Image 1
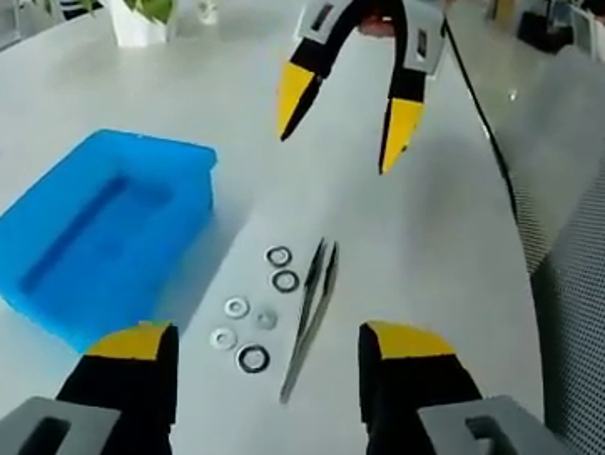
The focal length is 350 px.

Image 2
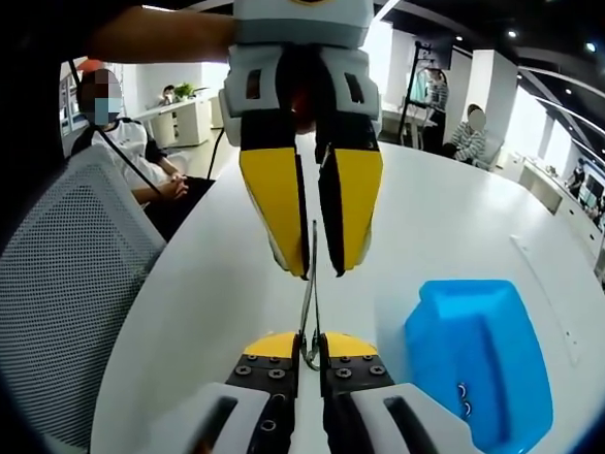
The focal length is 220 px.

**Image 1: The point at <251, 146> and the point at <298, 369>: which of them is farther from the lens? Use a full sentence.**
Of the point at <251, 146> and the point at <298, 369>, the one sitting further away is the point at <251, 146>.

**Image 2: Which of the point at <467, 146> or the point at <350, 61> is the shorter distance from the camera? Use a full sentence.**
Between the point at <467, 146> and the point at <350, 61>, the lens is nearest to the point at <350, 61>.

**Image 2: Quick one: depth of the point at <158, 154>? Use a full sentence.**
The point at <158, 154> has a depth from the camera of 766 mm.

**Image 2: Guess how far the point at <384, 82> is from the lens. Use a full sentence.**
The point at <384, 82> lies at roughly 3059 mm from the camera.

